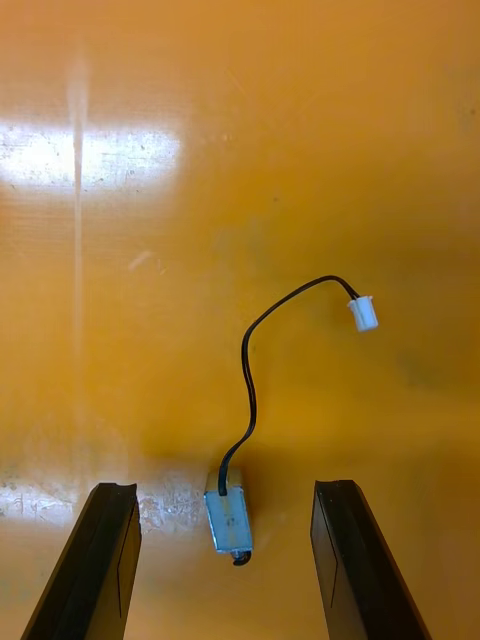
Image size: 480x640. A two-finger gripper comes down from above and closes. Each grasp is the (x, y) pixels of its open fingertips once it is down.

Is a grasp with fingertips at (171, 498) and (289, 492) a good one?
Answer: Yes

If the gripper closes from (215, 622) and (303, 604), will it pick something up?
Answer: No

